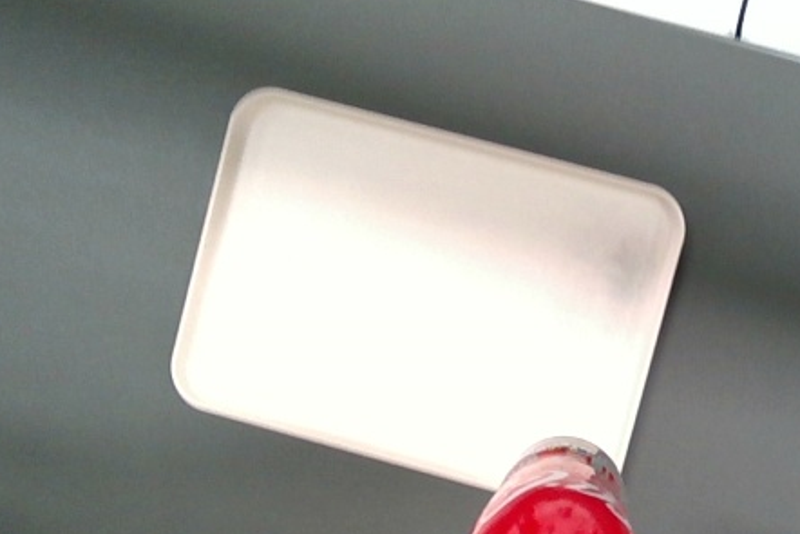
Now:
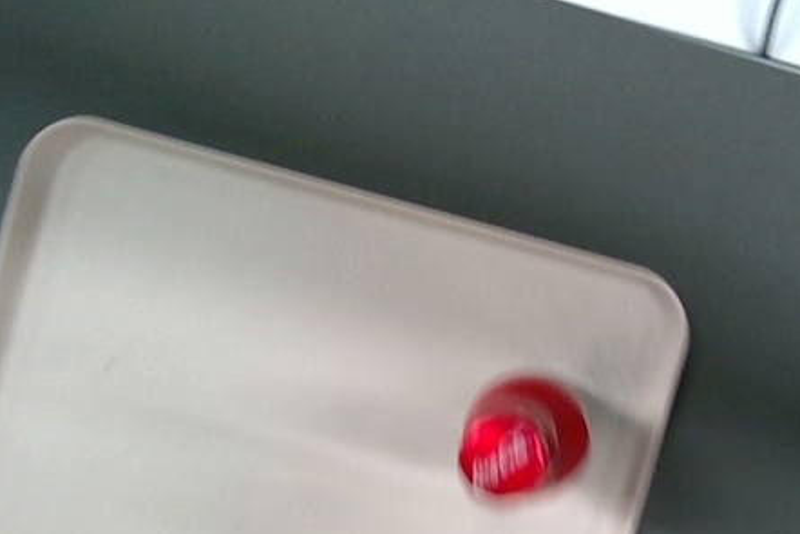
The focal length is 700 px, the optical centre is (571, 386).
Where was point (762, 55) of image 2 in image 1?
[737, 38]
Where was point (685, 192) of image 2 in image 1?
[683, 134]
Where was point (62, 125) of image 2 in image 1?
[256, 95]
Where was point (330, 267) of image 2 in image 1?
[439, 190]
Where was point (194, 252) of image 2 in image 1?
[346, 182]
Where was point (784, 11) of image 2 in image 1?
[752, 6]
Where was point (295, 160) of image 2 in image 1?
[415, 116]
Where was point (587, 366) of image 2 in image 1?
[617, 255]
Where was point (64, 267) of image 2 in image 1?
[257, 193]
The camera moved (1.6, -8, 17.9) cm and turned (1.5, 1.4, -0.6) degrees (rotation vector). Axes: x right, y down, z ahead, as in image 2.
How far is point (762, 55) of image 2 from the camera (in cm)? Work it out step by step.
Same point in image 1: (737, 38)
Lens distortion: small
With the camera's turn undone = (737, 38) rotated by (-1.5, -1.4, 0.6) degrees = (721, 64)
Shift in x = 721 - 762 = -41 px
Pixels from centre = 721 - 571 = 150 px
Depth = (focal length * move right - pixels from centre * move ahead) / shift = (700 * 1.6 - 150 * 17.9) / (-41) = (1120 - 2685) / (-41) = -1565 / (-41) = 38.2 cm
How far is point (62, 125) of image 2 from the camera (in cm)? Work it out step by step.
Same point in image 1: (256, 95)
Lens distortion: small
With the camera's turn undone = (256, 95) rotated by (-1.5, -1.4, 0.6) degrees = (242, 110)
Shift in x = 242 - 62 = 180 px
Pixels from centre = 242 - 571 = -329 px
Depth = (focal length * move right - pixels from centre * move ahead) / shift = (700 * 1.6 - (-329) * 17.9) / 180 = (1120 - (-5889.1)) / 180 = 7009.1 / 180 = 38.9 cm
